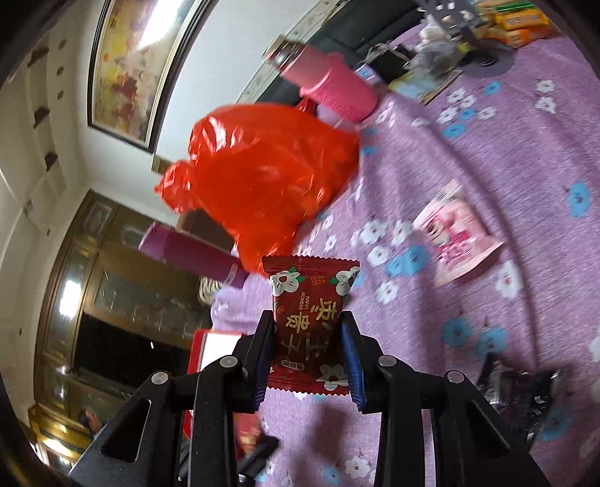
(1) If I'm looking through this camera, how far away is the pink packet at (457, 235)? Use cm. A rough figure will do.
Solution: Estimated at 13 centimeters.
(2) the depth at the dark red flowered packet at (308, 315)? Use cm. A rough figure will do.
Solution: Roughly 11 centimeters from the viewpoint.
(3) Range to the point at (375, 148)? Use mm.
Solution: I'd estimate 265 millimeters.
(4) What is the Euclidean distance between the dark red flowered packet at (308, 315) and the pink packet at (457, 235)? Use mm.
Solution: Around 108 millimeters, point to point.
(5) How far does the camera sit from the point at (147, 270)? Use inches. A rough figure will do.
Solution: 110 inches.
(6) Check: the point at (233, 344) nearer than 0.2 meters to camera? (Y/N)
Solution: N.
